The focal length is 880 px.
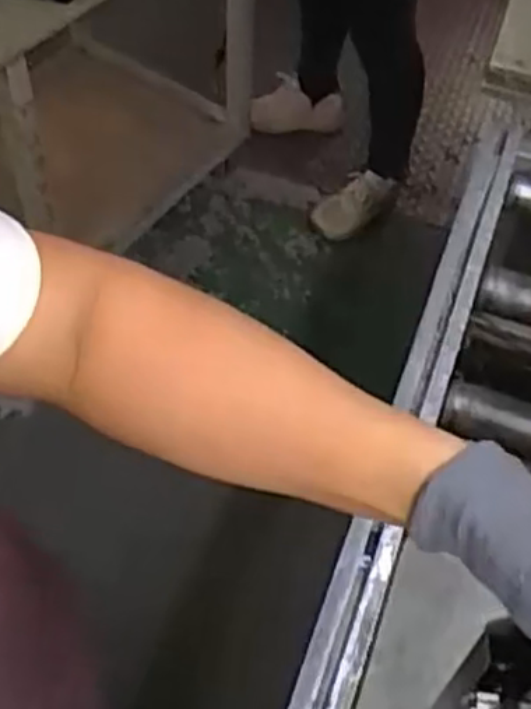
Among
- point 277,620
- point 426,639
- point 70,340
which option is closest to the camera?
point 70,340

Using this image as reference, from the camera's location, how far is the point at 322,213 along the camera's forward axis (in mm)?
1898

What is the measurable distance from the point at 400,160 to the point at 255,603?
1.09 m

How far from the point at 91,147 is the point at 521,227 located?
1.23 meters

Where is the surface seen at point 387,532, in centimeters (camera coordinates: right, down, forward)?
(9.6, 13.9, 73.6)

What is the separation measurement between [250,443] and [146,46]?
63.91 inches

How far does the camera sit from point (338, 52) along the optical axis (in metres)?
1.93

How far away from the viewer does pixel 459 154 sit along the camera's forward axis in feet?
7.03

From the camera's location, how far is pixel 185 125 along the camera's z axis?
2.04 meters

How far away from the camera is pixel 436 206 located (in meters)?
2.11

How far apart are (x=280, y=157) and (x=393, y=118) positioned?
0.28 meters

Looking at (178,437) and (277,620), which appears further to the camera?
(277,620)

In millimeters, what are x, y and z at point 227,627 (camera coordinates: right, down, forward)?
(-66, 441, 1519)

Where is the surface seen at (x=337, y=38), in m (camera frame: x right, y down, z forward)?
(0.159, -0.696, 1.893)

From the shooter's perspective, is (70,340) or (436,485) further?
(70,340)

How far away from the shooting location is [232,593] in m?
1.54

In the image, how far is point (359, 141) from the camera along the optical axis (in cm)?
211.0

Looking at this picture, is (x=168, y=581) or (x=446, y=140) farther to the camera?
(x=446, y=140)

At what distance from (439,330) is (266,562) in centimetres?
78.7

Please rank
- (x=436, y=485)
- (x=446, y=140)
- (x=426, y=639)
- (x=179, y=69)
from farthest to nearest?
(x=446, y=140) > (x=179, y=69) > (x=426, y=639) > (x=436, y=485)

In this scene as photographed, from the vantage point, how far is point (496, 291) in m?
0.92

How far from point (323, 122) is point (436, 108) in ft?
1.09

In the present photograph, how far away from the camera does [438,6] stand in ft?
7.99
